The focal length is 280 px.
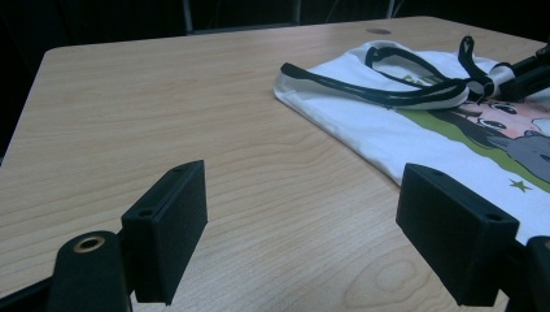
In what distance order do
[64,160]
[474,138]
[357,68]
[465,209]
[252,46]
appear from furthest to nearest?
[252,46] → [357,68] → [474,138] → [64,160] → [465,209]

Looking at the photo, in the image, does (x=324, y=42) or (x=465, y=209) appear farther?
(x=324, y=42)

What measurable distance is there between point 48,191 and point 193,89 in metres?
0.170

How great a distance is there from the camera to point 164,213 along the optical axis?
0.068 m

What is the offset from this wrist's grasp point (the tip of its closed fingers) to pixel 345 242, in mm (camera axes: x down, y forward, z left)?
(39, 40, -29)

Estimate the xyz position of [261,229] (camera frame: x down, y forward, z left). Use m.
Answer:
(0.041, 0.159, 0.008)

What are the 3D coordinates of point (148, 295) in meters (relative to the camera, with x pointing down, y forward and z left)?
(0.034, 0.069, 0.031)

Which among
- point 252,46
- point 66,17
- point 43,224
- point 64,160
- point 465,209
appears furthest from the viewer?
point 66,17

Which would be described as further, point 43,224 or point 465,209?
point 43,224

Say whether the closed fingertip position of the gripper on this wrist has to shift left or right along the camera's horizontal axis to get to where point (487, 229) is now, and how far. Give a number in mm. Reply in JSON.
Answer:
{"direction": "right", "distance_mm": 39}

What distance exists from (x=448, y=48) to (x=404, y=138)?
339 millimetres

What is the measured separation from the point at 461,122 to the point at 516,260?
238 millimetres

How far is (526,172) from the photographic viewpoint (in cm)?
20.4

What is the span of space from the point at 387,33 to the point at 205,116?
1.459 ft

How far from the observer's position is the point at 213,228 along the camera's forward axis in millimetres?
158

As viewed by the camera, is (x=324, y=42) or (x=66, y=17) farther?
(x=66, y=17)

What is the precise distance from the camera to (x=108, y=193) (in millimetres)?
178

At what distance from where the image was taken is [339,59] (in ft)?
1.152

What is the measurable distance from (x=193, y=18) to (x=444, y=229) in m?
1.996

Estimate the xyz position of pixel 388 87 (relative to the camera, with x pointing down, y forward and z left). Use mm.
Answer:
(-75, 307, -124)

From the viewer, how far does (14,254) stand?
14.2cm

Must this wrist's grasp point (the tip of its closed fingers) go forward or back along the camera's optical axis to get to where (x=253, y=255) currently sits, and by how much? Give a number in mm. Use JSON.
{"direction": "forward", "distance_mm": 32}

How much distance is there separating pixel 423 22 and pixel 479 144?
0.520 meters

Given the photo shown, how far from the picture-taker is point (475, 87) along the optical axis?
294 millimetres

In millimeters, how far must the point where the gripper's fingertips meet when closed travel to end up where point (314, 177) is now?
84

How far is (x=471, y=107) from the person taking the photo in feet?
0.944

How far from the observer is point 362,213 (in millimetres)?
170
